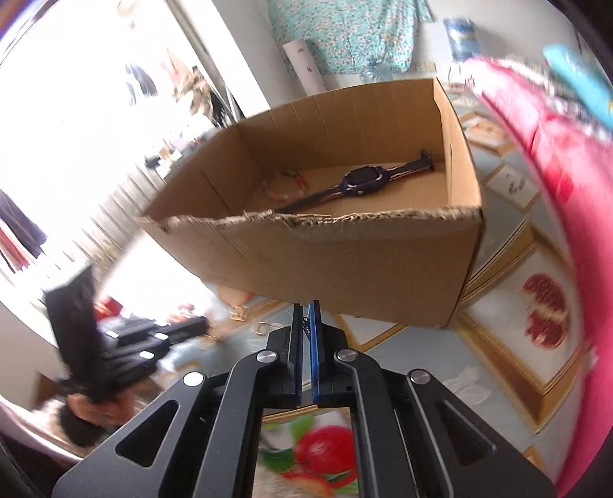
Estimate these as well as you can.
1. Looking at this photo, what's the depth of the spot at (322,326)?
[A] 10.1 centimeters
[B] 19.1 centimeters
[A] 10.1 centimeters
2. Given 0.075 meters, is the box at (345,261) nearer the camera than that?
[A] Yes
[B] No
[B] No
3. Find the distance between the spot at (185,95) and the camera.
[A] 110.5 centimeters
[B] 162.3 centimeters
[B] 162.3 centimeters
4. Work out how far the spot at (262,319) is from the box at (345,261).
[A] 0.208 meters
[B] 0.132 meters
[B] 0.132 meters
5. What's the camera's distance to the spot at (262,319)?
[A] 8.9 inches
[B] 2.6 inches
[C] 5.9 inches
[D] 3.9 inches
[A] 8.9 inches
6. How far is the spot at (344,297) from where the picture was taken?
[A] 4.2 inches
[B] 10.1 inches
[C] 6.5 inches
[C] 6.5 inches
